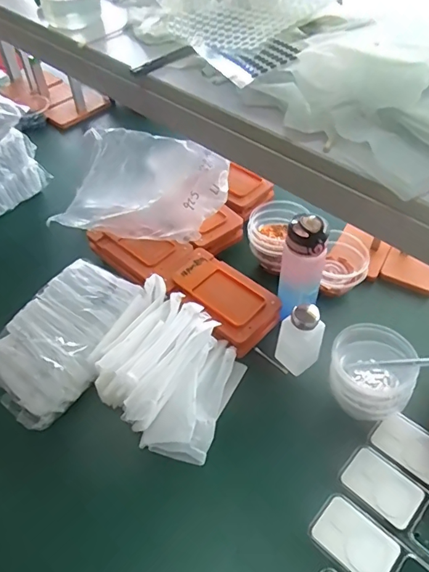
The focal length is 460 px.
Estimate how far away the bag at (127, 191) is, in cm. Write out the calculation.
Edge pixels: (47, 225), (228, 161)
Real size ≈ 33.3 cm
Size in the image = √((228 − 47)² + (225 − 161)²) = 192 px
Depth = focal length × real size ÷ size in the image = 460 × 33.3 ÷ 192 = 79.8 cm
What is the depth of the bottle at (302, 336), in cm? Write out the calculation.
Edge pixels: (311, 304), (295, 376)
Real size ≈ 11.5 cm
Size in the image = √((311 − 295)² + (376 − 304)²) = 74 px
Depth = focal length × real size ÷ size in the image = 460 × 11.5 ÷ 74 = 71.5 cm
